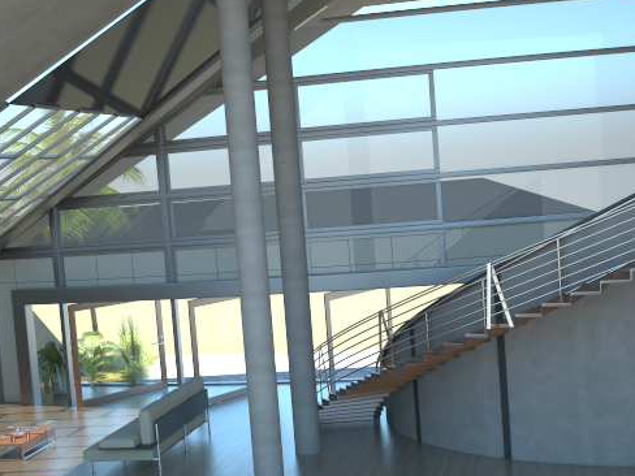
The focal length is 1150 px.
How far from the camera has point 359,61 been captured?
20.2 m

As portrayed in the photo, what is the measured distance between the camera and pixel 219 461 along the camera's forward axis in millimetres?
16596

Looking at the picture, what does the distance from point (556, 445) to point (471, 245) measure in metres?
5.62

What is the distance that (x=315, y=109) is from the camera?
20.4 metres

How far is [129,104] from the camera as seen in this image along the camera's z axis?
60.0 feet

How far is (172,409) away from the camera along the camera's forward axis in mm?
16974

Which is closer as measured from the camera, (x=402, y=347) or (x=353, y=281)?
(x=402, y=347)

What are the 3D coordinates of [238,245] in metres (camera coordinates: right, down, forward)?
(-0.98, 0.09, 14.26)

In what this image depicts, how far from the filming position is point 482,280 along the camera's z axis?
46.3ft

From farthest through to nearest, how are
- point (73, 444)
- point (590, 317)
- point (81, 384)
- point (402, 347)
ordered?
point (81, 384) > point (73, 444) > point (402, 347) > point (590, 317)

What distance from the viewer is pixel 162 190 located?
69.2 ft

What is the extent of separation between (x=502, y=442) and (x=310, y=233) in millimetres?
6212

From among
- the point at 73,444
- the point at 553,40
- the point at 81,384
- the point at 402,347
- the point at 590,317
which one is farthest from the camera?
the point at 81,384

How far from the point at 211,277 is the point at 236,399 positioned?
234 cm

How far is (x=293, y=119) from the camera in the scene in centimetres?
1647

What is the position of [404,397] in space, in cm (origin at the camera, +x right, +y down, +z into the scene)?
(129, 239, 1727)

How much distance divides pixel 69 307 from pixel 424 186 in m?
6.97

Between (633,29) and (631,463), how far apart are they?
824 centimetres

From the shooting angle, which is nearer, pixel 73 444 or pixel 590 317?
pixel 590 317

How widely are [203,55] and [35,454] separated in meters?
6.81

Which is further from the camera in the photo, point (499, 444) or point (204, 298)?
point (204, 298)

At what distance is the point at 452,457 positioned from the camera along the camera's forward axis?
1591 cm

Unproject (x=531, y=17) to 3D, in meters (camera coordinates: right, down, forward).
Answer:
(3.62, -3.73, 19.88)
